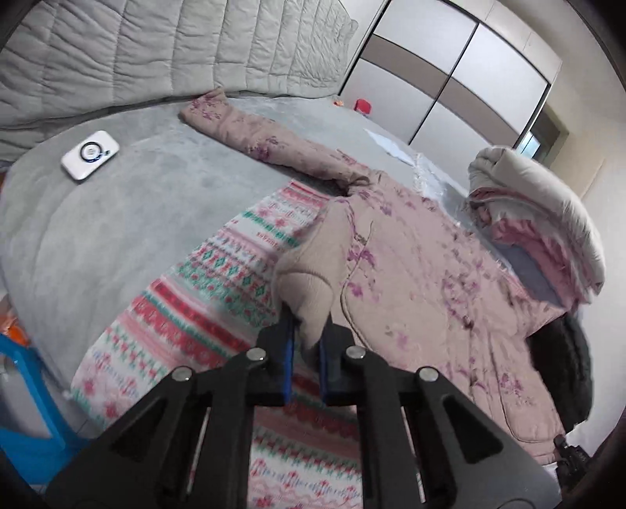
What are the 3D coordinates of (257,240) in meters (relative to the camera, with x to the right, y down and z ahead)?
(-0.056, -0.007, 0.293)

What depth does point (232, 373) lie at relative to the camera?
2.64 inches

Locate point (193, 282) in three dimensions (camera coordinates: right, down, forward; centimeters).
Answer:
(-10.9, 3.6, 21.9)

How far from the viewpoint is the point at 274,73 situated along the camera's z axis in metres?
0.674

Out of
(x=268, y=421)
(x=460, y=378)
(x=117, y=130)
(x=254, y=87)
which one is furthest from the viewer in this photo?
(x=254, y=87)

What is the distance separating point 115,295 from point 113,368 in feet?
0.227

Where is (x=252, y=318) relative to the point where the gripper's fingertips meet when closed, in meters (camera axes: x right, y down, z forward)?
(-0.049, 0.035, 0.091)

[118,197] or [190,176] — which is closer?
[118,197]

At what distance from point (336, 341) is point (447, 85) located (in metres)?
2.369

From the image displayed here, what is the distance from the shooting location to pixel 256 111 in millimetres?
632

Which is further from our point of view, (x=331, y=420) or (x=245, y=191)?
(x=245, y=191)

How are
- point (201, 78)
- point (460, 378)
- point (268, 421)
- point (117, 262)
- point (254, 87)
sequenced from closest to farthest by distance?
1. point (268, 421)
2. point (117, 262)
3. point (460, 378)
4. point (201, 78)
5. point (254, 87)

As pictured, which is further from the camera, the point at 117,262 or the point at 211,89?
the point at 211,89

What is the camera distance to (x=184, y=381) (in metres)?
0.060

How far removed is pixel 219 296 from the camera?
0.726 ft

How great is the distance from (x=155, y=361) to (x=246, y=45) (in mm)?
727

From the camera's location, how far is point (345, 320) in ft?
0.743

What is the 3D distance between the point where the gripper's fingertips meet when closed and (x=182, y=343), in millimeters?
121

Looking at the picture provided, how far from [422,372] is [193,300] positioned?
0.202 m

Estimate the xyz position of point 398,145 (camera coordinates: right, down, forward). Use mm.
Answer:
(525, -560, 1179)

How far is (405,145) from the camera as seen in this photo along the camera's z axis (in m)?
1.341

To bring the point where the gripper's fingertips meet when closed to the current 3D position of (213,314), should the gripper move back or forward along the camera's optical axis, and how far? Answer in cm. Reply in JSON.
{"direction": "forward", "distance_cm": 7.6}

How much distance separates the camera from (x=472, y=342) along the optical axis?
0.298 m

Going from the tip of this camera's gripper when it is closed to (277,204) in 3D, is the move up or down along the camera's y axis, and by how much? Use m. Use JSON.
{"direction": "up", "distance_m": 0.099}

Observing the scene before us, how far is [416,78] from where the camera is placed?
156.7cm

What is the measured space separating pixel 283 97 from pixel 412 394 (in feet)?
3.277

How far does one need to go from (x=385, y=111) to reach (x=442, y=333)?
7.061 feet
